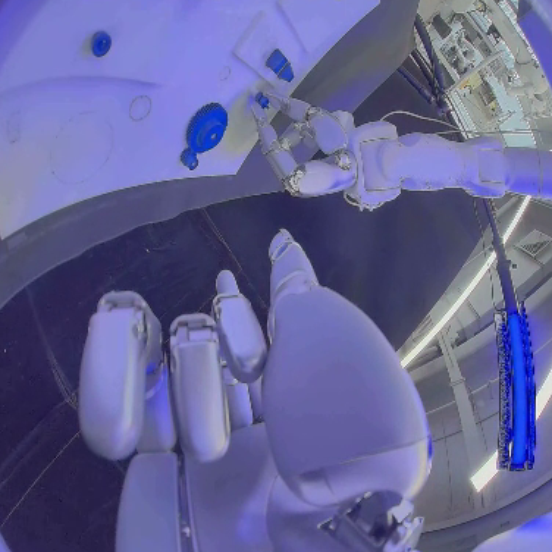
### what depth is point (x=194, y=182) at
roughly 323 mm

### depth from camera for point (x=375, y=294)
roughly 919 mm

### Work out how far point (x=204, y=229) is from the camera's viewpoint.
roughly 901 mm

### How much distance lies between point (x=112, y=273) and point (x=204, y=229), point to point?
roughly 442 mm

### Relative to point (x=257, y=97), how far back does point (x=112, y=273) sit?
roughly 302 mm

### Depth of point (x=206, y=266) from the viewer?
roughly 865 mm

